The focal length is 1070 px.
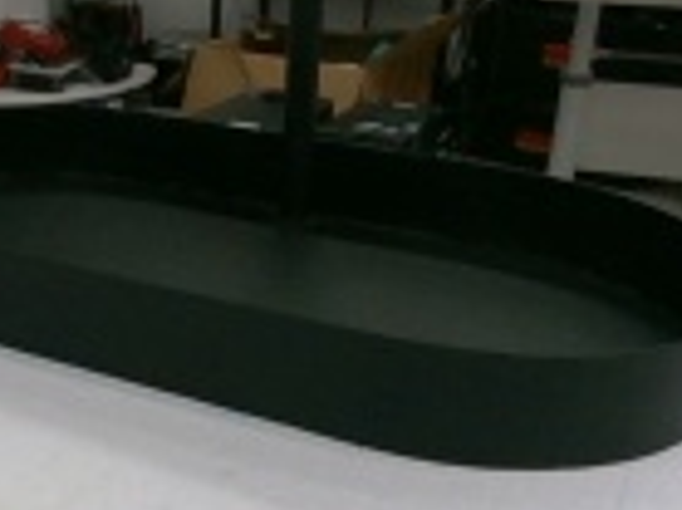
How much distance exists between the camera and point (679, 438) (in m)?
0.28

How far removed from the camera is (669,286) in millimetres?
360

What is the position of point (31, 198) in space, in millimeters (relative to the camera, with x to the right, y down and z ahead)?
(-123, -23, 414)

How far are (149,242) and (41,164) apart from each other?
0.282 feet

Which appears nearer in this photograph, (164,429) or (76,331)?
(164,429)

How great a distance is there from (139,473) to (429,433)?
0.07 meters

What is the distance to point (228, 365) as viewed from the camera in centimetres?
27.1

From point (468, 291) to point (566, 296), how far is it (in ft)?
0.10

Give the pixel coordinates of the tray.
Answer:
[277, 291]

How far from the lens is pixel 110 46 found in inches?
136.29

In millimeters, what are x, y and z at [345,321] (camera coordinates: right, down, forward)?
(0, 20, 332)

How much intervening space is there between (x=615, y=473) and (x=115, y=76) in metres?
3.23

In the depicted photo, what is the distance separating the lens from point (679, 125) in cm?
183.9

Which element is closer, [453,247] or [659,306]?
[659,306]

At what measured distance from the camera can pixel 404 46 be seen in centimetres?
274.2

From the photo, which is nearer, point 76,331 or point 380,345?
point 380,345

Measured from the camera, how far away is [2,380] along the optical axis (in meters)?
0.28

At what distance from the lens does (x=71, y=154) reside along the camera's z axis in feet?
1.44
